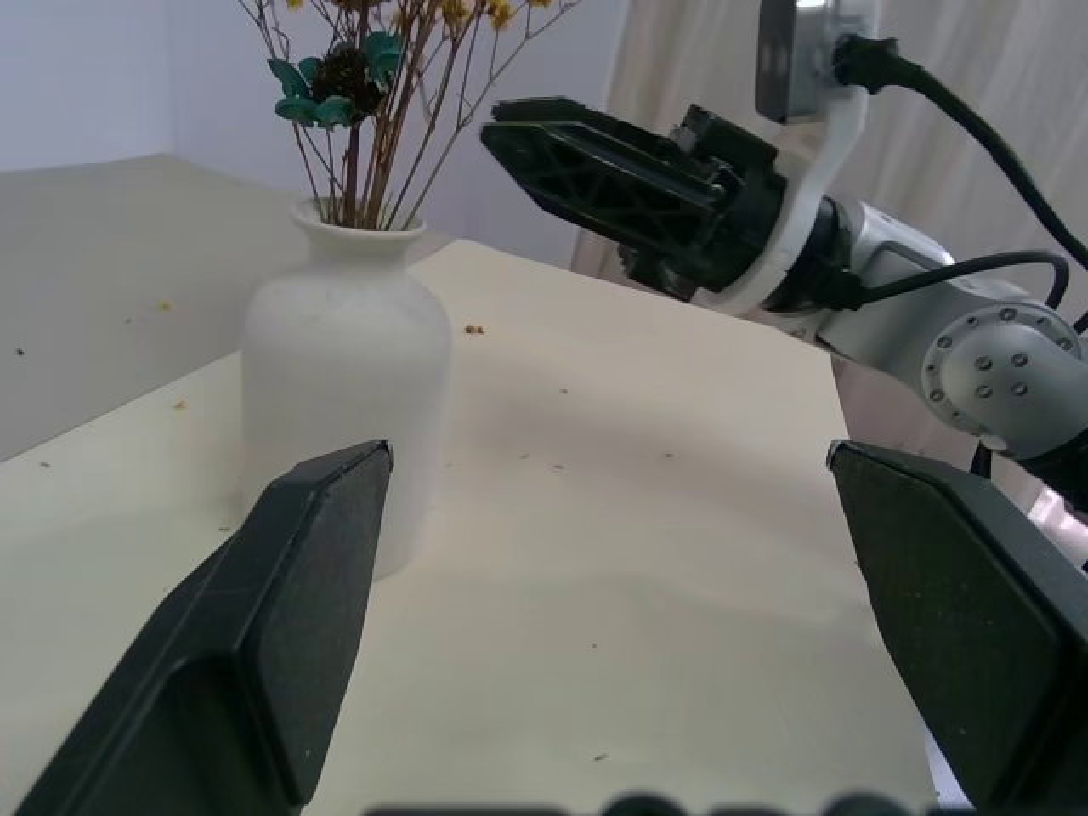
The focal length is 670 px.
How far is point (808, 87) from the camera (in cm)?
21.3
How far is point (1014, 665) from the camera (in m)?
0.064
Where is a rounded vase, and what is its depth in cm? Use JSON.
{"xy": [349, 383], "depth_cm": 22.3}
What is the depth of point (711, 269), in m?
0.241
